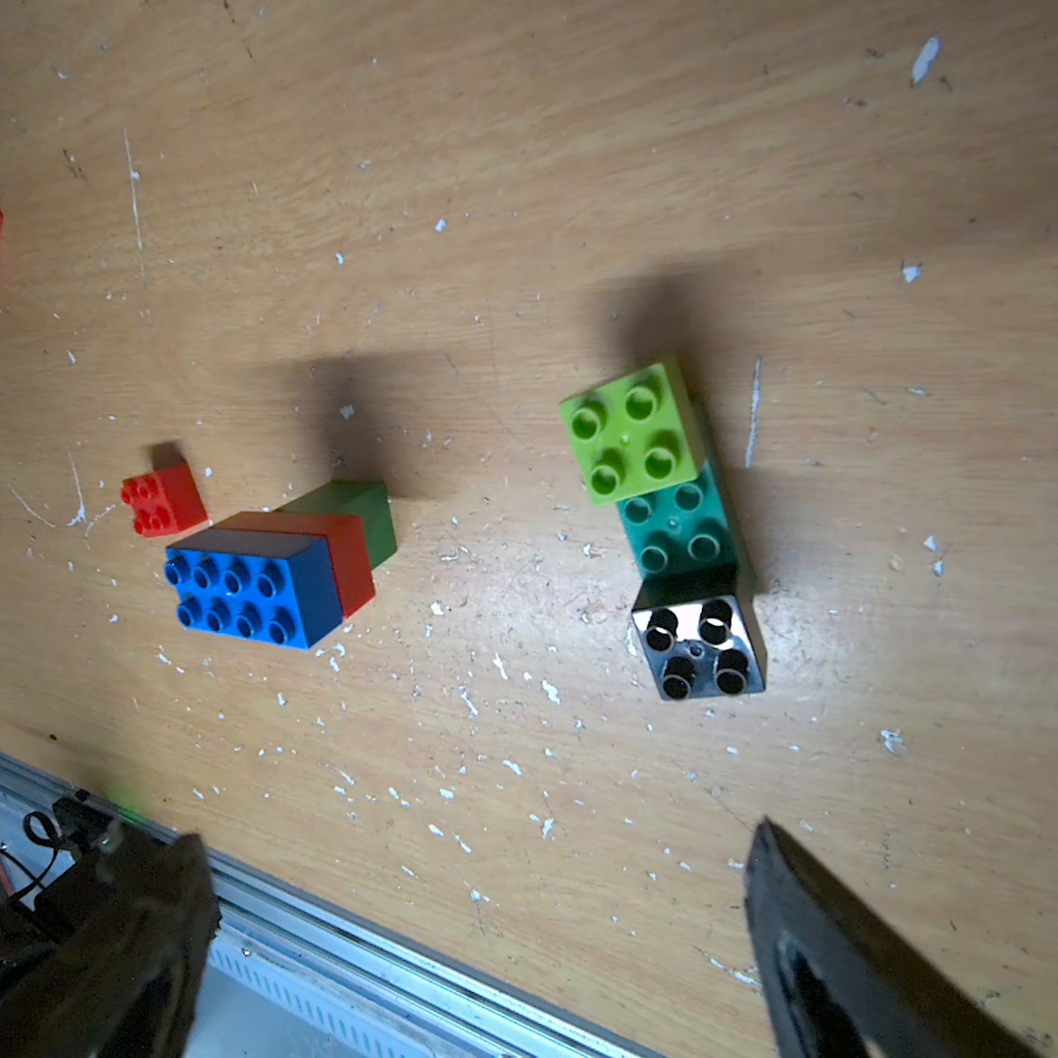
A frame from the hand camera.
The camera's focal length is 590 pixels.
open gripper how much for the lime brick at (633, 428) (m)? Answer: 0.033 m wide.
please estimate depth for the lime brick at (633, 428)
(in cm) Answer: That's 16.4 cm.
